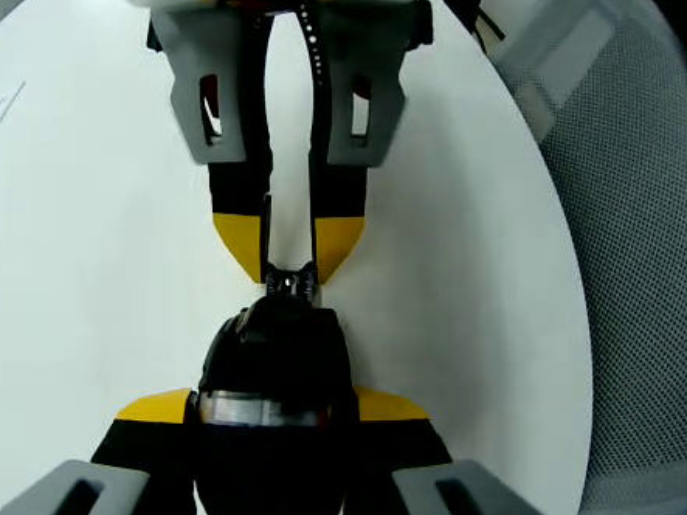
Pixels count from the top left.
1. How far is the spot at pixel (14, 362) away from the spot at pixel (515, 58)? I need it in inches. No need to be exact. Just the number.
20
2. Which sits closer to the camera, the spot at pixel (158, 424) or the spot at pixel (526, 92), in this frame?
spot at pixel (158, 424)
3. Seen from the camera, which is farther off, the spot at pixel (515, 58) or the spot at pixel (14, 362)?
spot at pixel (515, 58)
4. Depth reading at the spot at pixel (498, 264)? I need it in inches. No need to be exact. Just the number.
7
